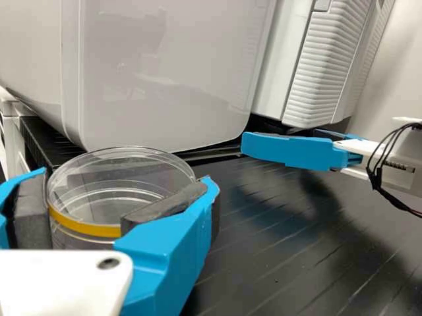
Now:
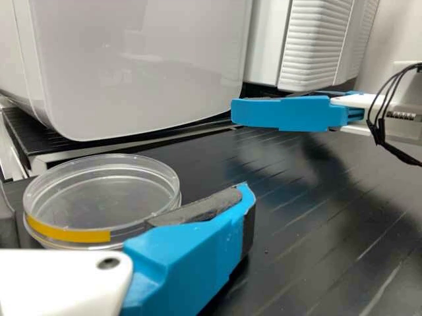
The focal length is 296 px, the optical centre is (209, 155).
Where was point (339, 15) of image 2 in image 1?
[343, 61]
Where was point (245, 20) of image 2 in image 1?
[258, 59]
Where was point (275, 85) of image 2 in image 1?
[280, 119]
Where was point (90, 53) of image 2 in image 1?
[123, 81]
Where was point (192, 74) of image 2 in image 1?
[207, 103]
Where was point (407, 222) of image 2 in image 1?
[396, 262]
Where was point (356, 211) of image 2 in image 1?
[352, 249]
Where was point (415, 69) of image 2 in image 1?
[412, 127]
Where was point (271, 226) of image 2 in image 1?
[279, 257]
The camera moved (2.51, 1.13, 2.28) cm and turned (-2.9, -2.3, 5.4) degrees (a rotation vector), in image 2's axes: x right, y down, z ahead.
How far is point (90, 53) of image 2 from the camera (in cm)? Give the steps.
In image 1: (123, 81)
Lens distortion: small
With the camera's turn undone = (123, 81) rotated by (2.9, 2.3, -5.4) degrees = (127, 74)
Parallax in x = 127 − 90 = 37 px
Pixels from centre = 127 − 209 = -82 px
Depth = (focal length × move right − pixels from centre × move ahead) / parallax = (296 × 2.51 − (-82) × 2.28) / 37 = (742.96 − (-186.96)) / 37 = 929.92 / 37 = 25.1 cm
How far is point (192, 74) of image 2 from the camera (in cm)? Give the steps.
In image 1: (207, 103)
Lens distortion: small
With the camera's turn undone = (207, 103) rotated by (2.9, 2.3, -5.4) degrees = (213, 87)
Parallax in x = 213 − 192 = 21 px
Pixels from centre = 213 − 209 = 4 px
Depth = (focal length × move right − pixels from centre × move ahead) / parallax = (296 × 2.51 − 4 × 2.28) / 21 = (742.96 − 9.12) / 21 = 733.84 / 21 = 34.9 cm
